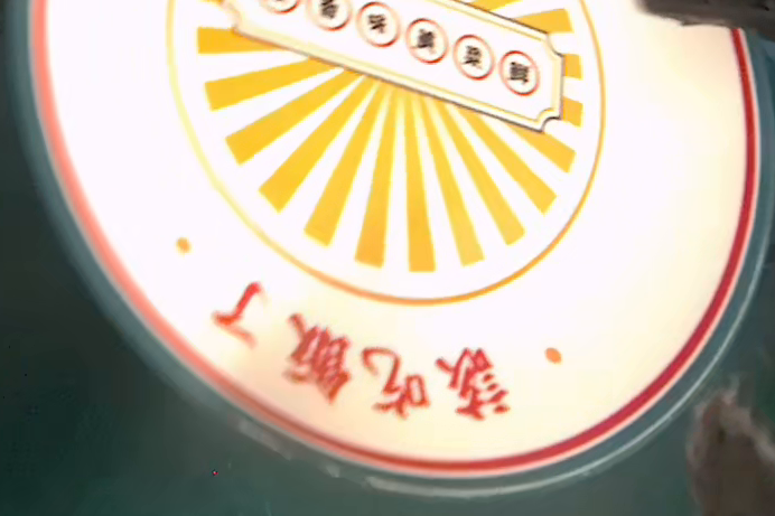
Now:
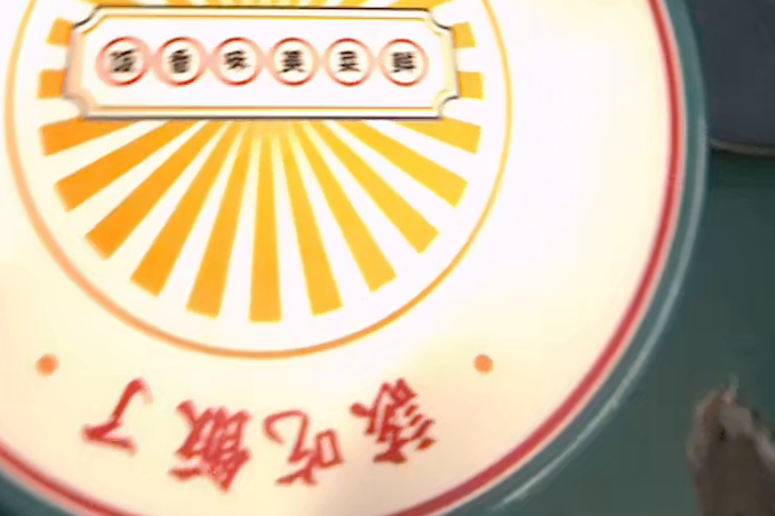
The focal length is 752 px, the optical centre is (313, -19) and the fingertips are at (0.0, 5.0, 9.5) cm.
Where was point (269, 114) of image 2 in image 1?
[399, 81]
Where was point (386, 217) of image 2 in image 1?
[484, 204]
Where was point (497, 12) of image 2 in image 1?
[604, 55]
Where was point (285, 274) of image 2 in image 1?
[391, 227]
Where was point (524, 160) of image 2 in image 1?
[608, 191]
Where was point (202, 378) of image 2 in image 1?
[310, 298]
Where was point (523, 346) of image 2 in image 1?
[588, 350]
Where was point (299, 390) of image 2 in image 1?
[393, 332]
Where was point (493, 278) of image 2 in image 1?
[568, 284]
